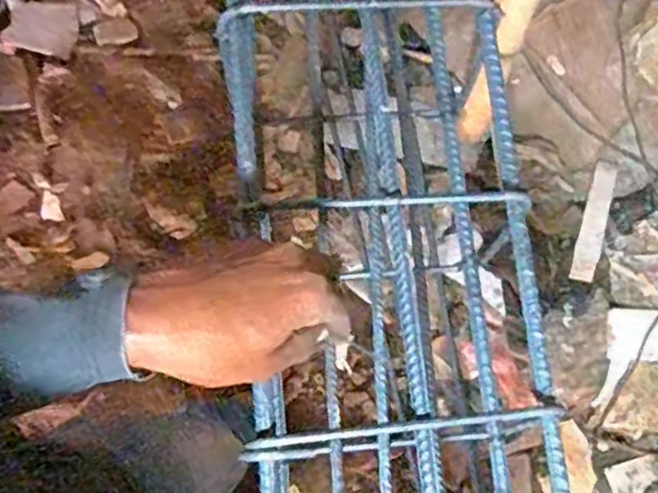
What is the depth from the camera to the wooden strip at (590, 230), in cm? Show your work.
Edge pixels: (610, 163), (579, 284)
Physical size across the view ≈ 25.5 cm
Size in the image = √((610 - 579)² + (284 - 163)²) = 125 px
Focal length ≈ 710 px
Distance from the camera = focal length × physical size / size in the image = 710 × 25.5 / 125 = 144.8 cm
